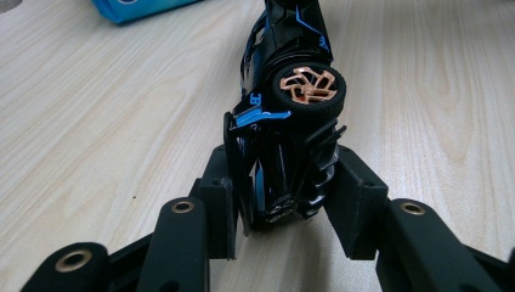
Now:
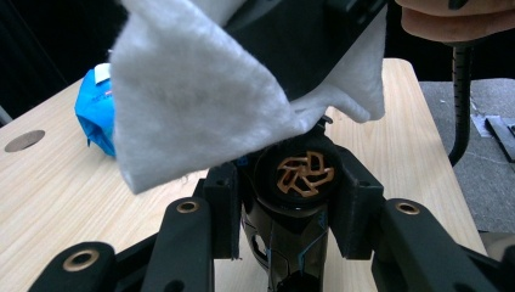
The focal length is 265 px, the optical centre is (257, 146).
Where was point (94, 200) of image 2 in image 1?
[90, 65]
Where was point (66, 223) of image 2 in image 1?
[57, 86]
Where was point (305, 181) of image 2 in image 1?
moved
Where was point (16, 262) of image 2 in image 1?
[0, 121]
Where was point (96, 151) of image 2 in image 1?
[92, 16]
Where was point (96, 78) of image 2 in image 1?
out of view
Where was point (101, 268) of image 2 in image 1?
on the gripper
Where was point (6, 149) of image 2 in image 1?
out of view
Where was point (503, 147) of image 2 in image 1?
out of view
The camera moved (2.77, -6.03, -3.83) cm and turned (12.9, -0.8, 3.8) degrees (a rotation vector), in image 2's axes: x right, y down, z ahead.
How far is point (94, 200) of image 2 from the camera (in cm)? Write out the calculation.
In image 1: (90, 65)
Lens distortion: small
Without the rotation = (90, 65) rotated by (-12.9, 0.8, -3.8) degrees = (98, 138)
Disparity in y = 138 - 200 = -62 px
Pixels from centre = 138 - 146 = -8 px
Depth = (focal length × move down - pixels from centre × move ahead) / disparity = (265 × (-6.03) - (-8) × (-3.83)) / (-62) = (-1597.95 - 30.64) / (-62) = -1628.59 / (-62) = 26.3 cm
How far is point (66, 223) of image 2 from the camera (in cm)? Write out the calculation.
In image 1: (57, 86)
Lens distortion: small
Without the rotation = (57, 86) rotated by (-12.9, 0.8, -3.8) degrees = (65, 160)
Disparity in y = 160 - 223 = -63 px
Pixels from centre = 160 - 146 = 14 px
Depth = (focal length × move down - pixels from centre × move ahead) / disparity = (265 × (-6.03) - 14 × (-3.83)) / (-63) = (-1597.95 - (-53.62)) / (-63) = -1544.33 / (-63) = 24.5 cm
